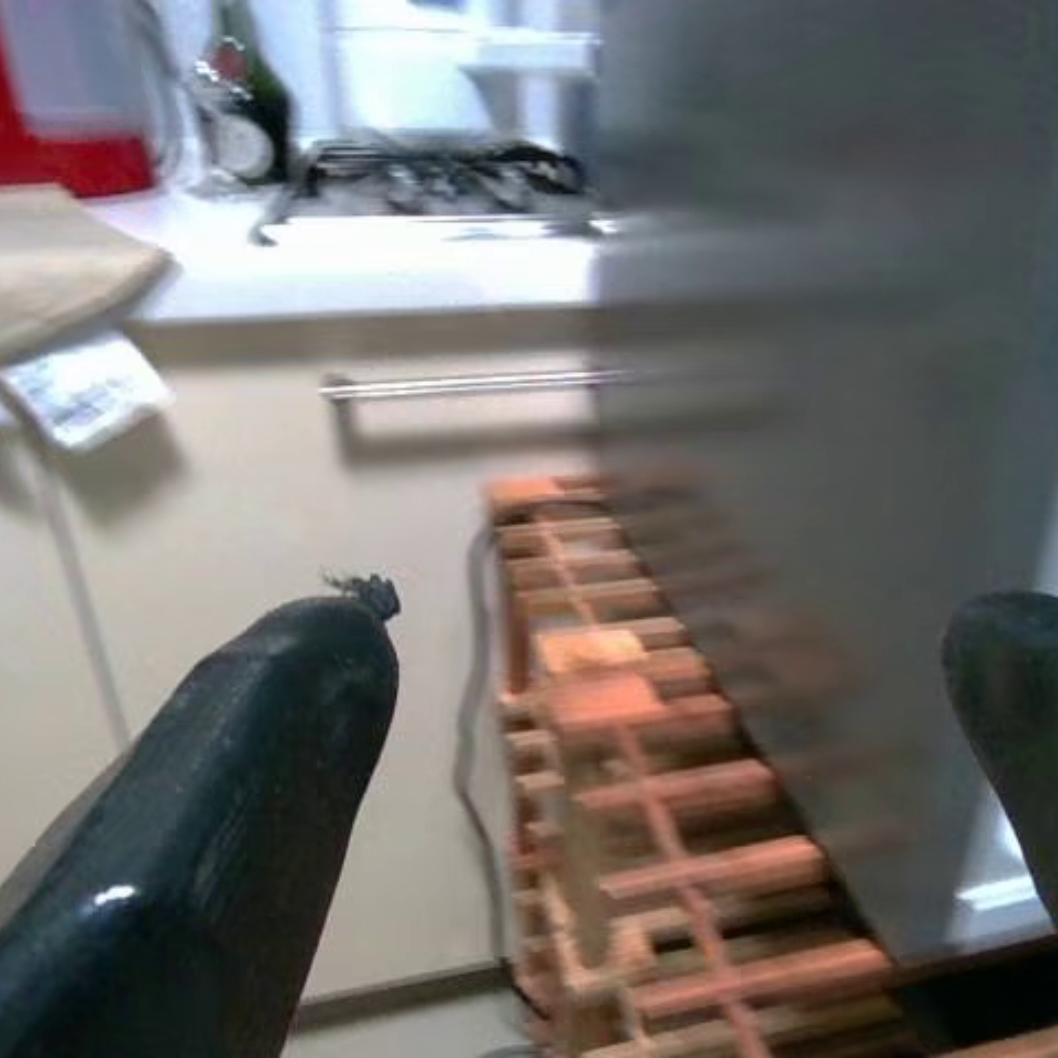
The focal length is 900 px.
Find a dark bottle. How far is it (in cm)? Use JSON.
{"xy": [250, 120], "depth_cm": 89.2}
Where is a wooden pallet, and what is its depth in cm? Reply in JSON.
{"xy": [691, 926], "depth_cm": 33.6}
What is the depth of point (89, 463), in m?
0.581
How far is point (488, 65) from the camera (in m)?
0.815
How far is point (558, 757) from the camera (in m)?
0.430
